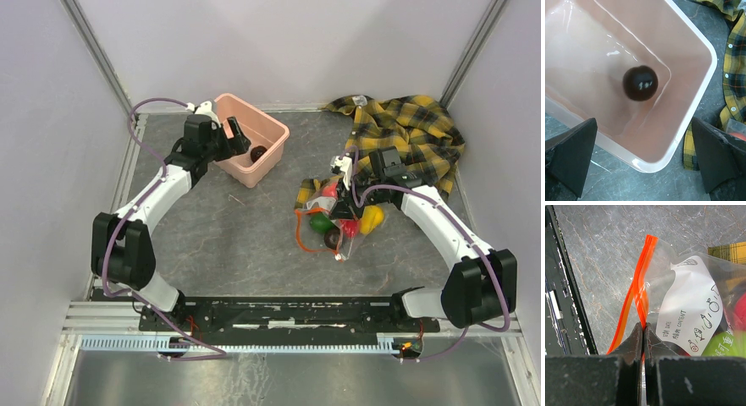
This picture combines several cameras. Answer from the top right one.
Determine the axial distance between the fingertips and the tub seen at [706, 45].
Approx. 14.3 centimeters.
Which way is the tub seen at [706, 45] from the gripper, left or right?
Right.
